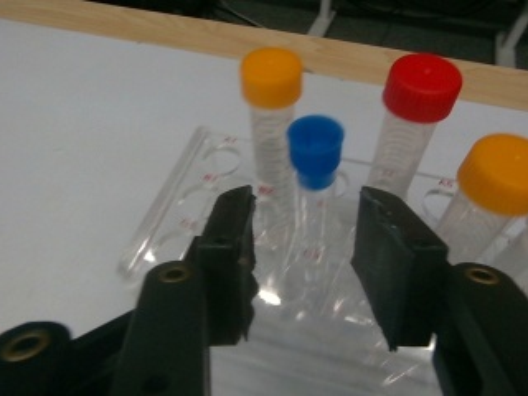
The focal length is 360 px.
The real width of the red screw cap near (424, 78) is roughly 2.0 cm.
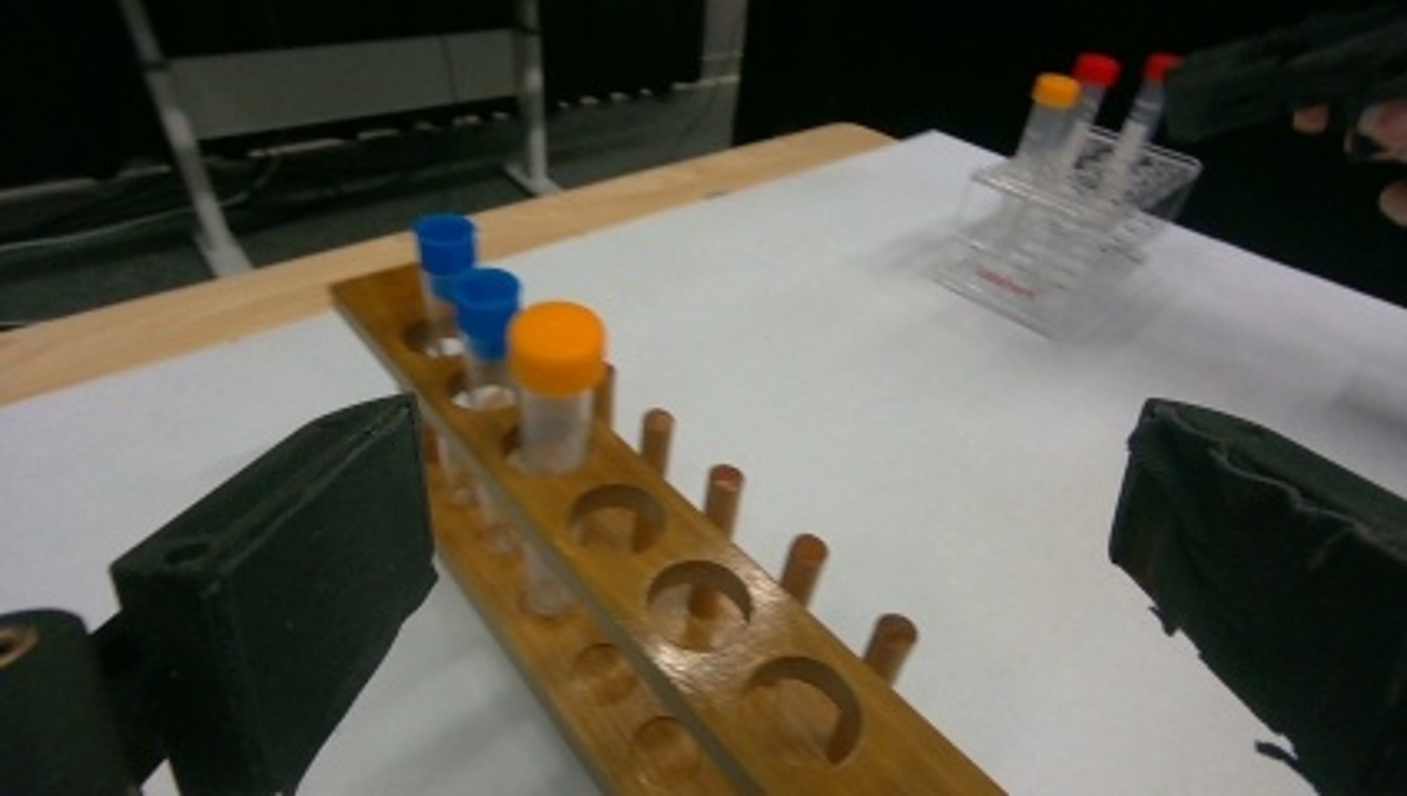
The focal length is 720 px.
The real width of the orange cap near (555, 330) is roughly 1.9 cm.
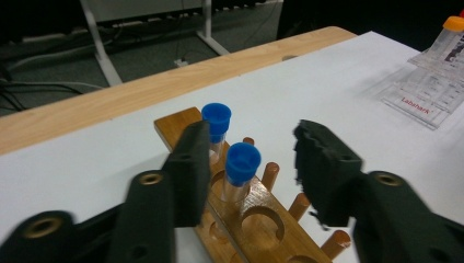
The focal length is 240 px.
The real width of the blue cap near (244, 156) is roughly 1.5 cm.
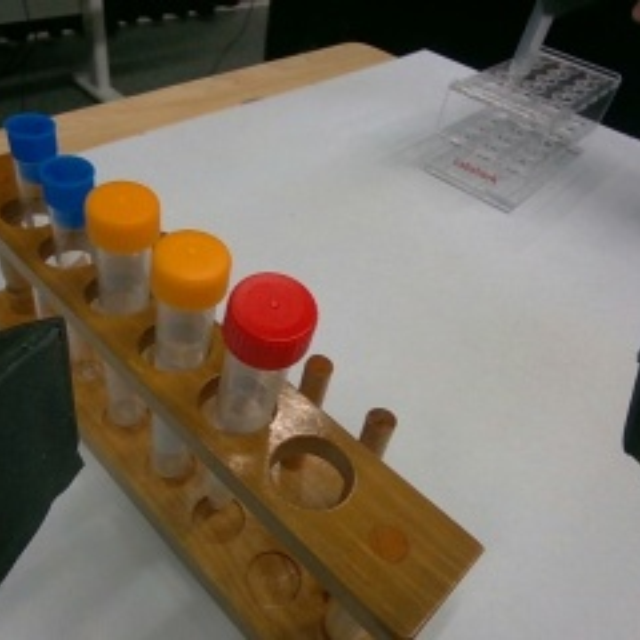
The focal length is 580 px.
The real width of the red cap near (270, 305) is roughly 2.0 cm.
